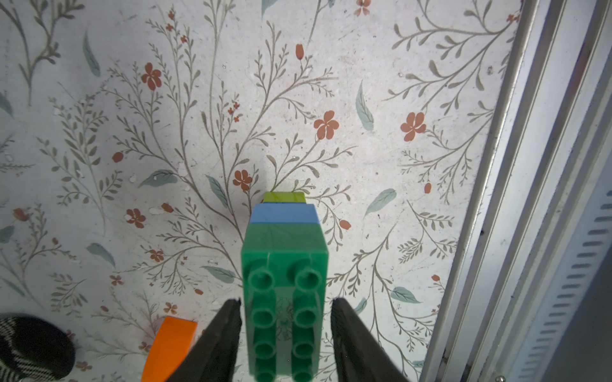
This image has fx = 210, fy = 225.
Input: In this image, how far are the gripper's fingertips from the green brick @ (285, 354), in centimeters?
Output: 1.7
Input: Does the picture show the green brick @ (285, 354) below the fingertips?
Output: yes
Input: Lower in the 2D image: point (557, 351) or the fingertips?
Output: point (557, 351)
